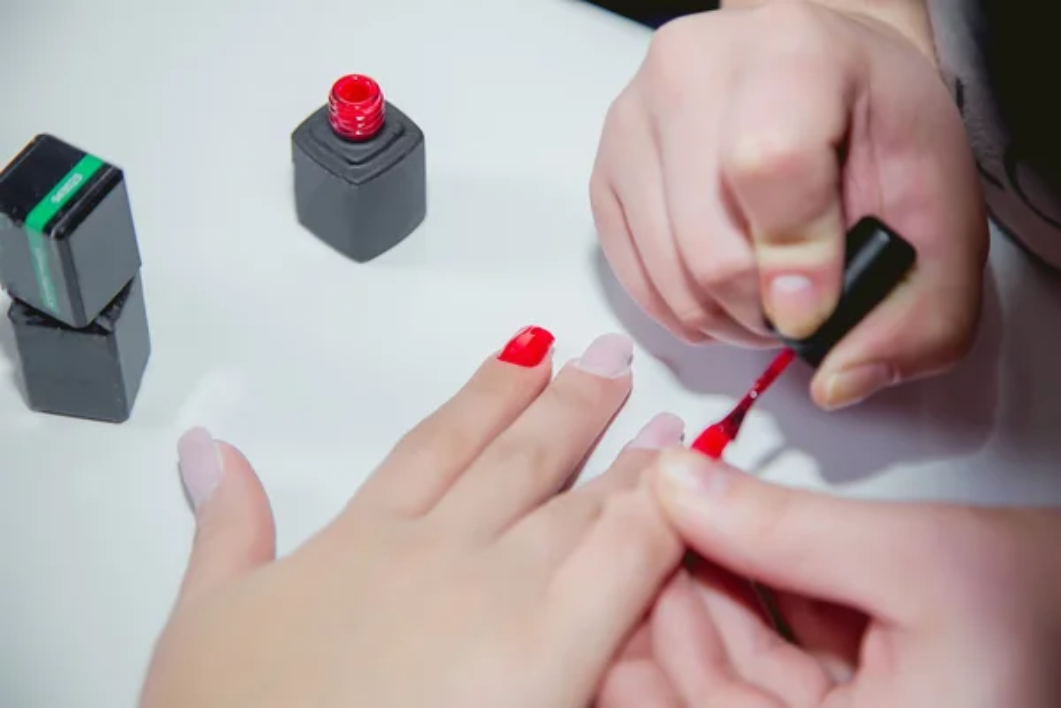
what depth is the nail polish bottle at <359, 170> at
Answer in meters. The z-distance from the camera to the nail polish bottle at <359, 170> is 0.575 meters.
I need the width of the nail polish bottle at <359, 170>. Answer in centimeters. Width-wise, the nail polish bottle at <359, 170> comes in at 3.5 centimeters.
